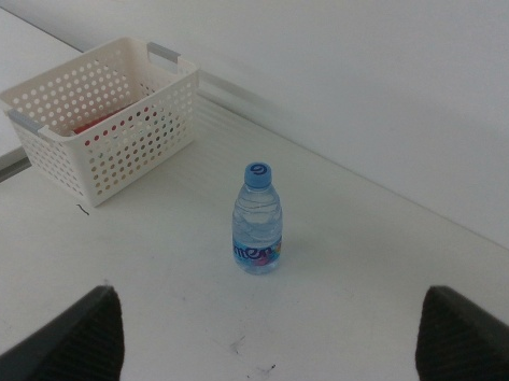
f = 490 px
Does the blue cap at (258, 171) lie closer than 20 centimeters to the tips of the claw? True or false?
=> False.
